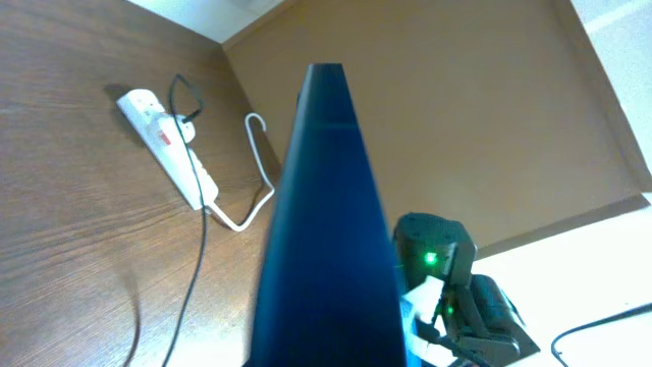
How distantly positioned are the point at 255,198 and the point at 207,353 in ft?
1.192

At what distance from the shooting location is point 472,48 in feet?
2.632

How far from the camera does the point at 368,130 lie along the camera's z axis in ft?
2.918

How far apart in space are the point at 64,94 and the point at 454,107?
77.9cm

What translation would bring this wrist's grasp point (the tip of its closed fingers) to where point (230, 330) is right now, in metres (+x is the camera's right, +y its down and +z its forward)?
(-0.146, 0.190, 0.408)

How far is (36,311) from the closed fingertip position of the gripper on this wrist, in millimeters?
338

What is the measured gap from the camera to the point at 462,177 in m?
0.848

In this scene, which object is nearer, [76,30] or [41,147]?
[41,147]

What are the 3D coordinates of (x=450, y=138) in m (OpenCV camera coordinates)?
(0.316, -0.117, 0.841)

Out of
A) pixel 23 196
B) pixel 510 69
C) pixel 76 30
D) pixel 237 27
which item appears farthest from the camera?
pixel 237 27

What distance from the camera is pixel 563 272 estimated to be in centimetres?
84.9

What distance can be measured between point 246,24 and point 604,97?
35.99 inches

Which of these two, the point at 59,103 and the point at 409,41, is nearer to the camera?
the point at 59,103

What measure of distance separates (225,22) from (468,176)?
0.749m

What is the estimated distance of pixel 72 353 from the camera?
1.003ft

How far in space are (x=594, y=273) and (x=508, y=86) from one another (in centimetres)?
52.6

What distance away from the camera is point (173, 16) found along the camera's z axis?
2.439 feet

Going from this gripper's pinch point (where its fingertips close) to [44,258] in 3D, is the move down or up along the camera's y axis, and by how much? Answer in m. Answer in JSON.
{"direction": "down", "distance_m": 0.038}

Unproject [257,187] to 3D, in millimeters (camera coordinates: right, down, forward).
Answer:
(-164, 7, 782)

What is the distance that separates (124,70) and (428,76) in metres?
0.665

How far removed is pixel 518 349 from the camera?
0.952ft

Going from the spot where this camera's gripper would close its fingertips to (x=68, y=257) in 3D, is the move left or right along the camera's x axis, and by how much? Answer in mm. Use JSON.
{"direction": "left", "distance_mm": 266}

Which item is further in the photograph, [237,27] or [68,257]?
[237,27]

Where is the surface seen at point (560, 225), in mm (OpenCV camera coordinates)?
(578, 102, 808)

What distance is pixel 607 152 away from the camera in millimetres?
766

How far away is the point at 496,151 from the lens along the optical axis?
2.691ft

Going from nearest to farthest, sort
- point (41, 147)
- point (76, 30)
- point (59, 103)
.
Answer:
point (41, 147), point (59, 103), point (76, 30)
